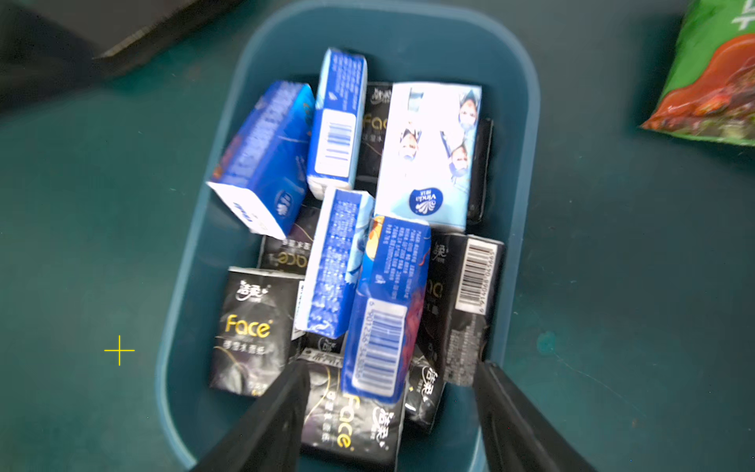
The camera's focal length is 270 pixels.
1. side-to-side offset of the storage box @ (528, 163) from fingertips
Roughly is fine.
Compared with the fingertips, the storage box @ (528, 163) sits off to the side by 3 inches to the right.
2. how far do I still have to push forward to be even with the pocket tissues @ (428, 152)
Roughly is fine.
The fingertips would draw level with the pocket tissues @ (428, 152) after a forward move of 4 inches.
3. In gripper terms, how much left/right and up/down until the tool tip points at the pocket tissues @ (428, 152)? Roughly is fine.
To center the pocket tissues @ (428, 152) on the tool axis, the gripper moves 1 inch to the right and 2 inches up.
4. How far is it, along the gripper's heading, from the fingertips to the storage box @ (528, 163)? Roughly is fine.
For the fingertips to be even with the storage box @ (528, 163), the arm must advance 3 inches.
